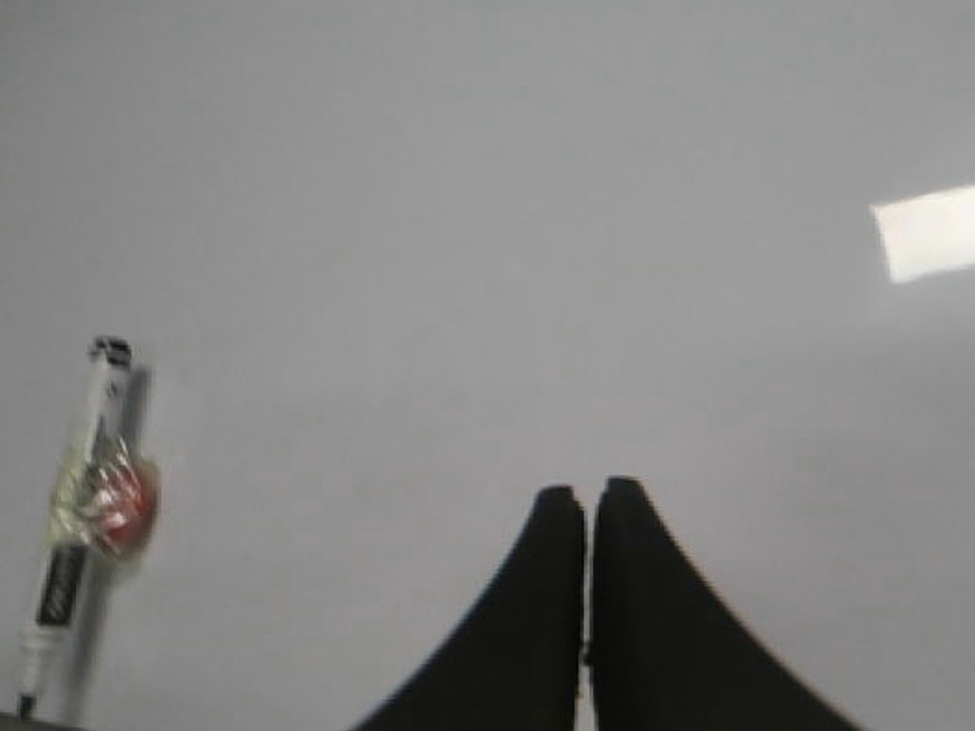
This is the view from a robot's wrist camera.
Need depth of the white marker near (60, 587) from the camera. I need it in mm.
345 millimetres
The white marker near (60, 587) — how much sideways and how much up or down to line up (mm)?
left 200 millimetres and down 150 millimetres
